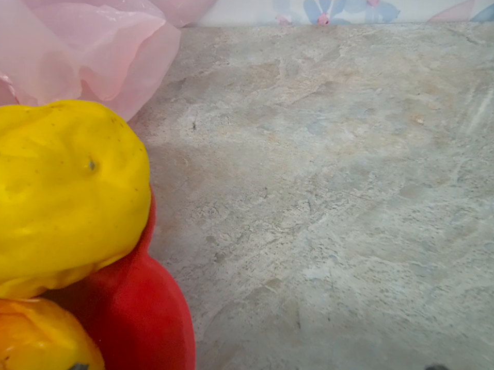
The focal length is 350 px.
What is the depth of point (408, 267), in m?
0.194
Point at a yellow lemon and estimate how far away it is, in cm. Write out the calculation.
Pixel: (40, 194)
Edge pixels: (33, 107), (50, 288)
Span in the image = sqrt((50 - 33)^2 + (288 - 107)^2) = 182 px
Real span ≈ 6.1 cm
Depth = focal length * real span / span in the image = 350 * 6.1 / 182 = 11.7 cm
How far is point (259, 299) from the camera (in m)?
0.185
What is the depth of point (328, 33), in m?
0.366
